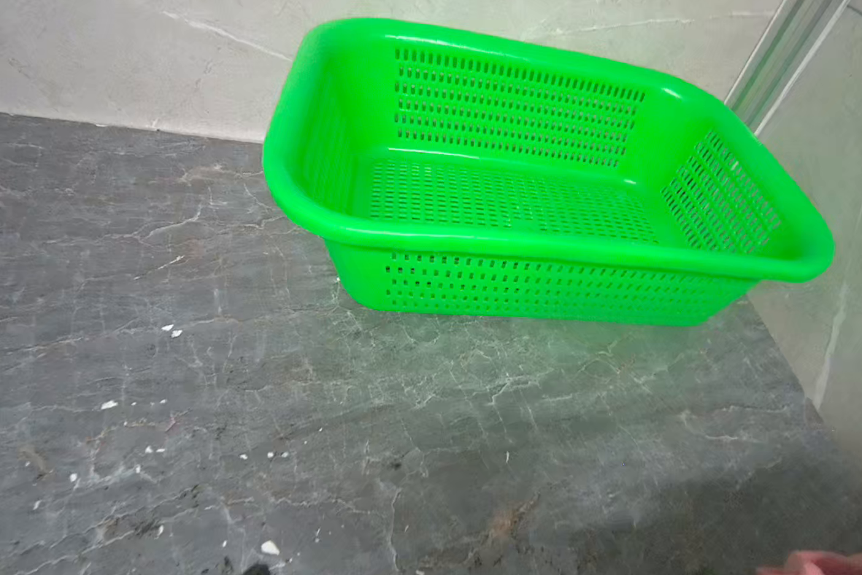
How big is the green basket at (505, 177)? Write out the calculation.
Physical size: about 36.3 cm
Opposite edges: (264, 147), (828, 229)
Size in the image = sqrt((828 - 264)^2 + (229 - 147)^2) = 570 px
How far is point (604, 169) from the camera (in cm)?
44.7
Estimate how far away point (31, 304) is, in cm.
25.3
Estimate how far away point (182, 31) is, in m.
0.34
